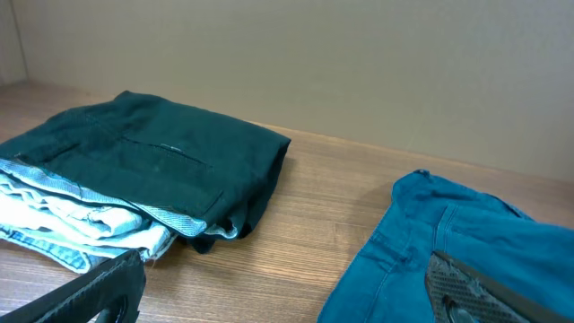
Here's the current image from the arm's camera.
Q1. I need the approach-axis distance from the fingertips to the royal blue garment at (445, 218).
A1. 0.254 metres

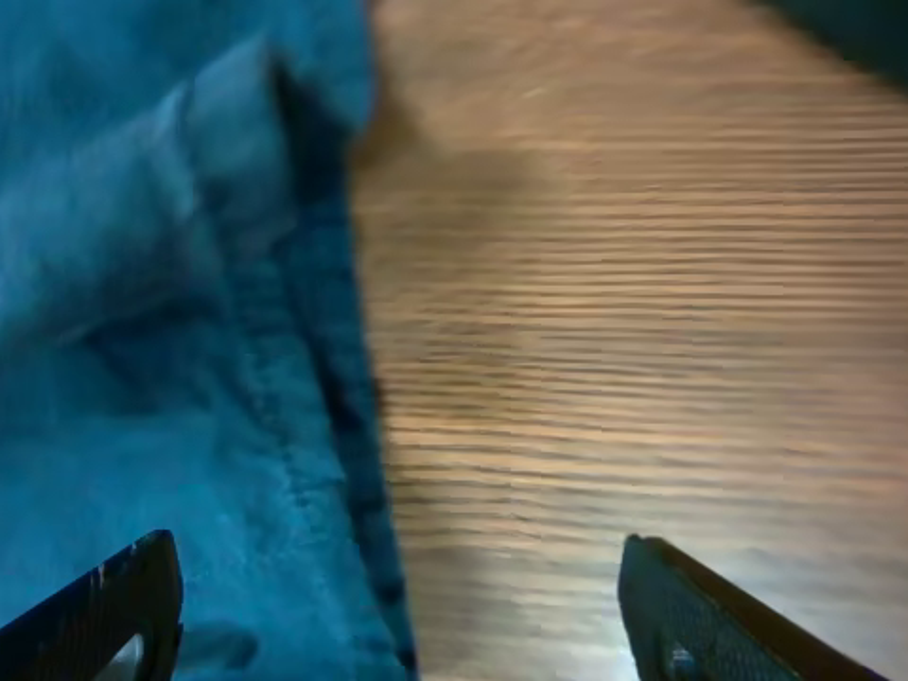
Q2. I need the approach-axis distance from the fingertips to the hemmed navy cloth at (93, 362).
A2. 0.052 metres

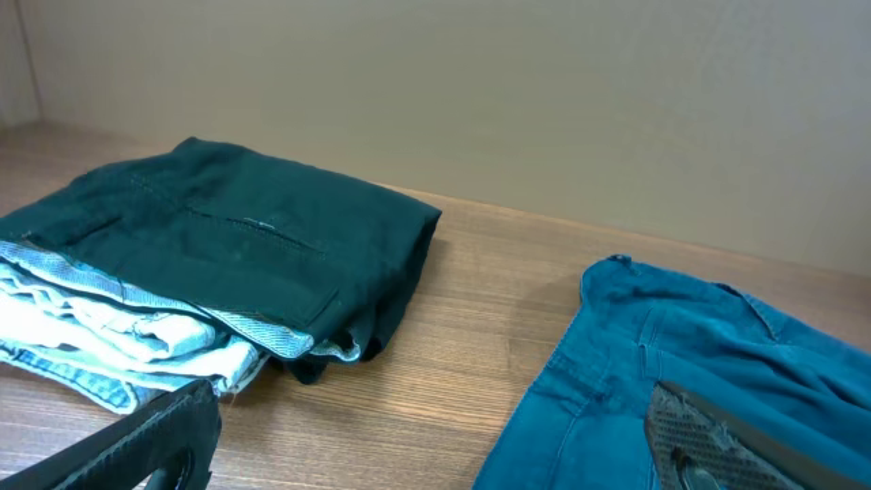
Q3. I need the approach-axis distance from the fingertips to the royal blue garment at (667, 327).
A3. 0.258 metres

